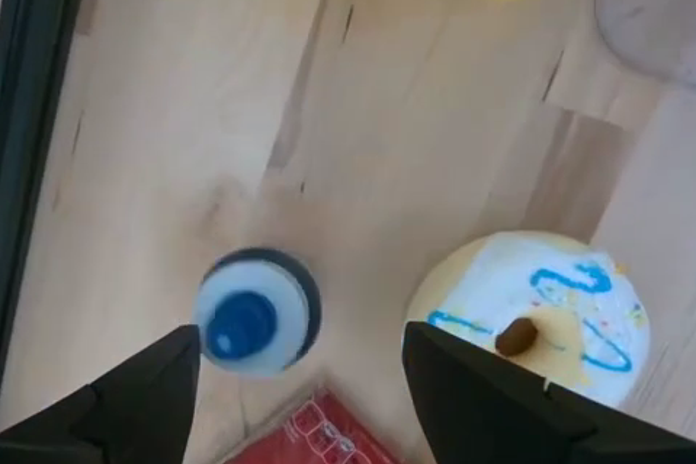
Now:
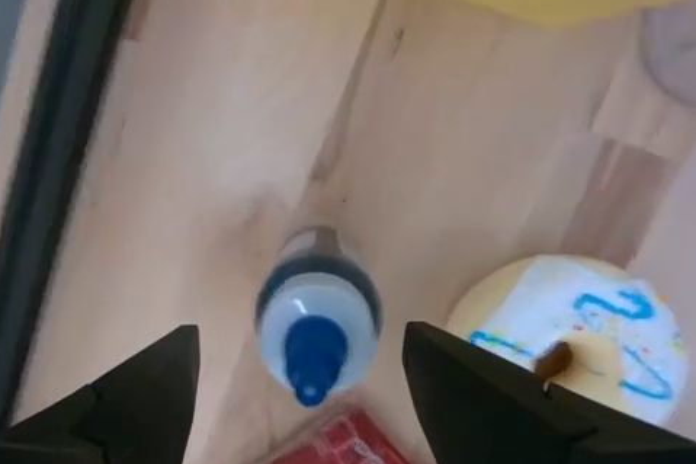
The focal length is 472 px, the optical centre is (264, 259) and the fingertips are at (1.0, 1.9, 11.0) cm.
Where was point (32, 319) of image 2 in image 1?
[8, 317]
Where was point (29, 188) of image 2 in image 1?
out of view
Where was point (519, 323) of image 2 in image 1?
[476, 302]
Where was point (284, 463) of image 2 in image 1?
[256, 449]
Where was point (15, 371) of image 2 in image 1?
out of view
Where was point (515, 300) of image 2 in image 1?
[471, 279]
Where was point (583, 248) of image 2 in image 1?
[544, 221]
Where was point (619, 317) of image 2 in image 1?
[577, 291]
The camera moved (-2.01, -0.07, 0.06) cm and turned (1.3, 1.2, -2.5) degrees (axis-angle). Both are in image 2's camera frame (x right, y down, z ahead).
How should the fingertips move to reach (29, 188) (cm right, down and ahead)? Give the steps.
In image 1: out of view, so can't triangulate
Depth ≈ 19.6 cm
Right of the camera = (x - centre x) * depth / focal length = (29 - 264) * 19.6 / 472 = -9.8 cm
Down from the camera = (y - centre y) * depth / focal length = (188 - 259) * 19.6 / 472 = -2.9 cm
From the fingertips = (right, down, depth) - fingertips = (-9.8, -2.9, 19.6) - (1.0, 1.9, 11.0) = (-10.8, -4.8, 8.6) cm
Would closing now pinch that exact spot? no
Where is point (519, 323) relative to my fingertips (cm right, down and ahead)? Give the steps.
In image 1: (476, 302)
Lens distortion: small
Corrected for the turn = (476, 302) rotated by (-1.3, -1.2, 2.5) degrees = (462, 321)
Shift in x = 462 - 519 = -57 px
Pixels from centre = 462 - 264 = 198 px
Depth = (focal length * move right - pixels from centre * move ahead) / shift = (472 * (-2.01) - 198 * 0.06) / (-57) = (-948.72 - 11.88) / (-57) = -960.6 / (-57) = 16.9 cm
Right of the camera = (x - centre x) * depth / focal length = (519 - 264) * 16.9 / 472 = 9.1 cm
Down from the camera = (y - centre y) * depth / focal length = (323 - 259) * 16.9 / 472 = 2.3 cm
From the fingertips = (right, down, depth) - fingertips = (9.1, 2.3, 16.9) - (1.0, 1.9, 11.0) = (8.1, 0.4, 5.9) cm
Would closing now pinch that exact spot? no
